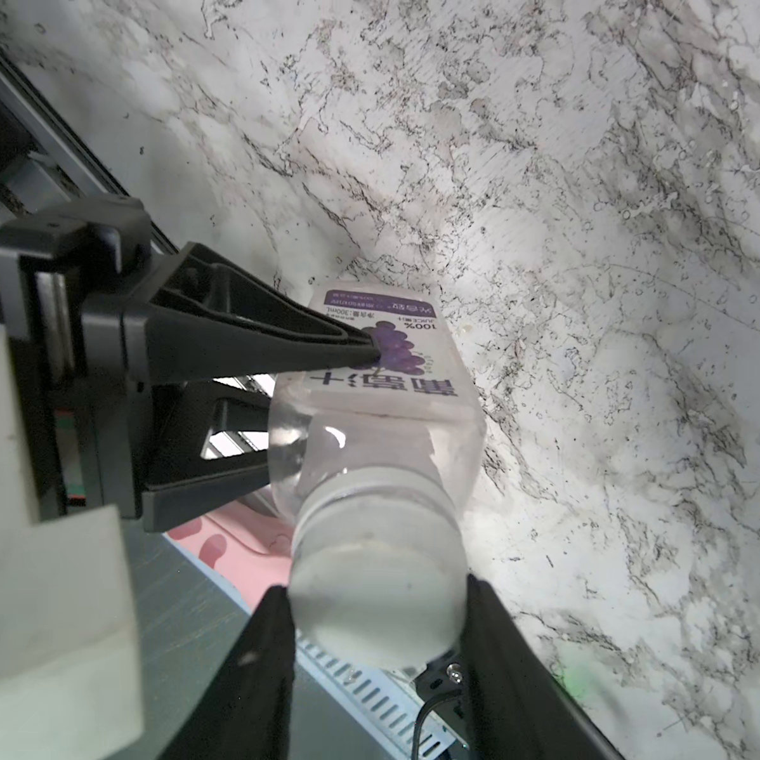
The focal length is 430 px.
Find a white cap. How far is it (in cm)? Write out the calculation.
Location: (380, 559)
Endpoints: (293, 563), (467, 572)
Span in pixels = sqrt((467 - 293)^2 + (572 - 563)^2) = 174 px
True span ≈ 3.6 cm
Depth = focal length * true span / span in pixels = 430 * 3.6 / 174 = 8.9 cm
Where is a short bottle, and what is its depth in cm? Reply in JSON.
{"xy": [384, 426], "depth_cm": 13.1}
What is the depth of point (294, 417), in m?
0.135
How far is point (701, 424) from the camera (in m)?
0.313
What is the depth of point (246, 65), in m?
0.237
